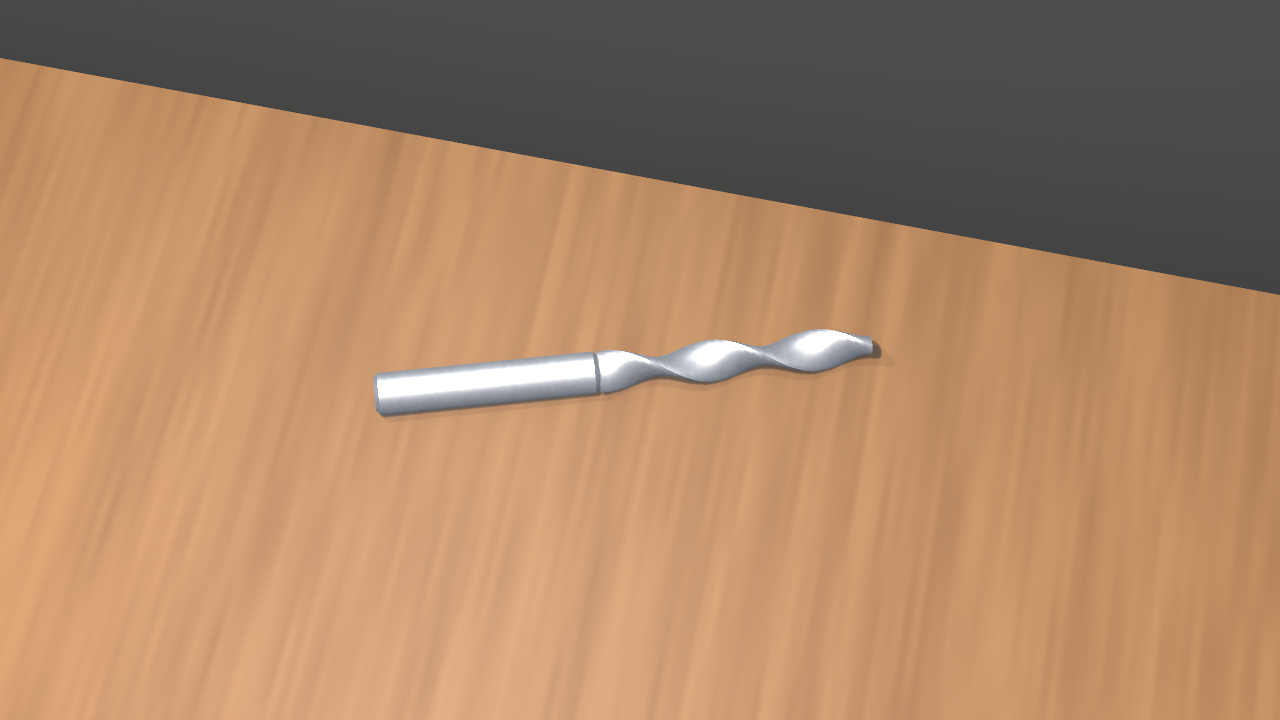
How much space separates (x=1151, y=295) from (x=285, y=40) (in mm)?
148

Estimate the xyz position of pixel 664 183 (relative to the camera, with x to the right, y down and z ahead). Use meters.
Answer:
(0.004, -0.029, 0.563)

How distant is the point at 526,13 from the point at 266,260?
0.197 feet

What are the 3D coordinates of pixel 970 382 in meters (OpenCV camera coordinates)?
(0.052, 0.004, 0.538)

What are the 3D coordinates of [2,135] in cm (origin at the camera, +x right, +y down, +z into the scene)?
(-10.8, -3.8, 57.2)

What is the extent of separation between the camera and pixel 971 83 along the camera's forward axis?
1.725ft

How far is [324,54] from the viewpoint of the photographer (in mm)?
560

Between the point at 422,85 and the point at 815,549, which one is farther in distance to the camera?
the point at 422,85

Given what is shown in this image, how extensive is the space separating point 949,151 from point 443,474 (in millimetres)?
95

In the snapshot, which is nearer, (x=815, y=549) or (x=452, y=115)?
(x=815, y=549)

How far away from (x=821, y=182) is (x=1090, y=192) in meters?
0.045

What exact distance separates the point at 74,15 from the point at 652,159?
10.0 cm

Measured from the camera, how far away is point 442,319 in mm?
547

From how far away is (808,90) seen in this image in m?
0.537

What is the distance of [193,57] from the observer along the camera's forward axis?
569 mm

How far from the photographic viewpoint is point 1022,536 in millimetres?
520

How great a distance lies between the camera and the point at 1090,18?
0.508 metres

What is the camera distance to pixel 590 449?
531 mm

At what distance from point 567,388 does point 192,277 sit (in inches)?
2.65

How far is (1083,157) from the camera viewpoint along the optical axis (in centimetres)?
53.3
